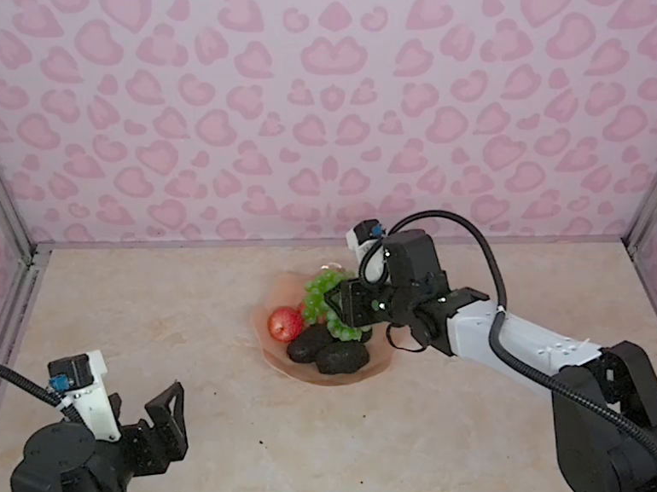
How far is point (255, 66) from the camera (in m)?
0.997
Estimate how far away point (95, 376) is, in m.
0.621
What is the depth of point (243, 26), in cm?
95.0
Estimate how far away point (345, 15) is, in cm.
94.0
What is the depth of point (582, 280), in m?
1.189
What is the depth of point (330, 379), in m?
1.003
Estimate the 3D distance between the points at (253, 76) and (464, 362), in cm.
57.7
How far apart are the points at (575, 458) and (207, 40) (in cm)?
76.6
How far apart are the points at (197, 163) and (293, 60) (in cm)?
25.5
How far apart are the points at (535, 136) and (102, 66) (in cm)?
72.0
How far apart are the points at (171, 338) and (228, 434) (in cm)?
21.4
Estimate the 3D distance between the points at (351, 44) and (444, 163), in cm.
28.3
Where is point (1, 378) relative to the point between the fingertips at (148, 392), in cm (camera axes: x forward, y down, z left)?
-17.8, -3.9, 8.6
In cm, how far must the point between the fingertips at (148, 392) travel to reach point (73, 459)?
21.4
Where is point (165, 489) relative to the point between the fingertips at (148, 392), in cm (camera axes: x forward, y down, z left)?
19.8, 16.9, 2.2
